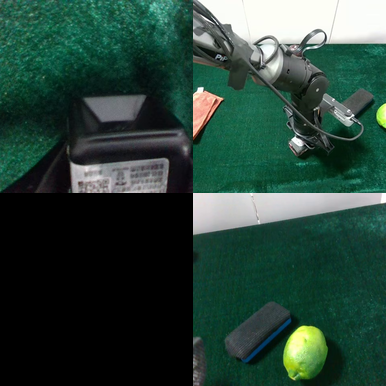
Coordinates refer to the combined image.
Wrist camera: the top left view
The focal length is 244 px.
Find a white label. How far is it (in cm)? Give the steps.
Location: (119, 177)
Endpoints: (71, 175), (168, 175)
Size in pixels = 168 - 71 = 97 px
Physical size ≈ 3.3 cm
Depth = focal length · physical size / size in pixels = 244 · 3.3 / 97 = 8.3 cm
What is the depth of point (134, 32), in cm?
10.6
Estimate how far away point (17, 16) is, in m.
0.097
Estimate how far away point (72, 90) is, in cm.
11.2
